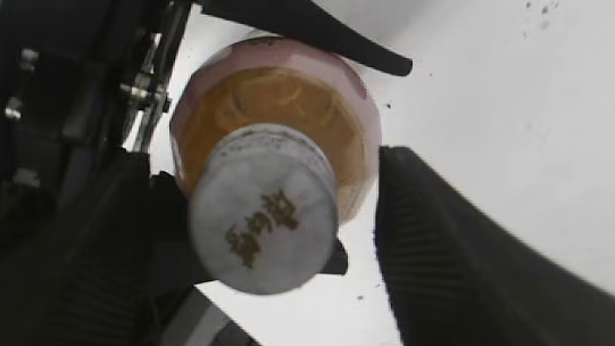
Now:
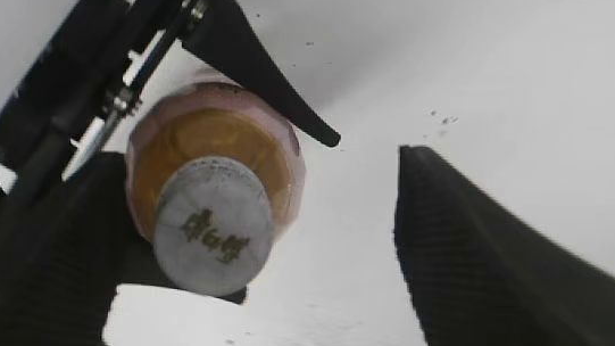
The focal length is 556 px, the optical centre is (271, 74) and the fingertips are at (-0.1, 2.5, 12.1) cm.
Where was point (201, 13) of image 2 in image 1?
out of view
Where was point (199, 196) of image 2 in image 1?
[234, 181]
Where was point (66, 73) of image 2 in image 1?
[63, 77]
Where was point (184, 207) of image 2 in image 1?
[220, 195]
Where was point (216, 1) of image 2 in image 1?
out of view
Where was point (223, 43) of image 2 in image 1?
out of view
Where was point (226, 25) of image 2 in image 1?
out of view
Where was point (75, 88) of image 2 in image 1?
[79, 90]
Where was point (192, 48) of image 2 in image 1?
[208, 8]
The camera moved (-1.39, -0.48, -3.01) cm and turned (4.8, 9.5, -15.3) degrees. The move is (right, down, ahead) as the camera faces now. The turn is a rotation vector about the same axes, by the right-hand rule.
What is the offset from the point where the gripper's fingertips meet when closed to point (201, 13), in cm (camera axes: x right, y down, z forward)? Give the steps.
In image 1: out of view, so can't triangulate
Estimated depth ≈ 18.5 cm
Right of the camera = (x - centre x) * depth / focal length = (201 - 271) * 18.5 / 556 = -2.3 cm
Down from the camera = (y - centre y) * depth / focal length = (13 - 74) * 18.5 / 556 = -2.0 cm
Offset = (right, down, depth) - fingertips = (-2.3, -2.0, 18.5) - (-0.1, 2.5, 12.1) = (-2.2, -4.5, 6.4) cm
If I closed now, would that point be between the fingertips? no
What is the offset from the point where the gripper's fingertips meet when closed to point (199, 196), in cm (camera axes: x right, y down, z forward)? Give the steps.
In image 1: (234, 181)
Lens distortion: small
Corrected for the turn = (234, 181) rotated by (-4.8, -9.5, 15.3) degrees = (104, 207)
Disparity in x = 104 - 199 = -95 px
Pixels from centre = 104 - 271 = -167 px
Depth = (focal length * move right - pixels from centre * move ahead) / disparity = (556 * (-1.39) - (-167) * (-3.01)) / (-95) = (-772.84 - 502.67) / (-95) = -1275.51 / (-95) = 13.4 cm
Right of the camera = (x - centre x) * depth / focal length = (199 - 271) * 13.4 / 556 = -1.7 cm
Down from the camera = (y - centre y) * depth / focal length = (196 - 74) * 13.4 / 556 = 2.9 cm
Offset = (right, down, depth) - fingertips = (-1.7, 2.9, 13.4) - (-0.1, 2.5, 12.1) = (-1.6, 0.4, 1.3) cm
If I closed now, would that point be between the fingertips? maybe
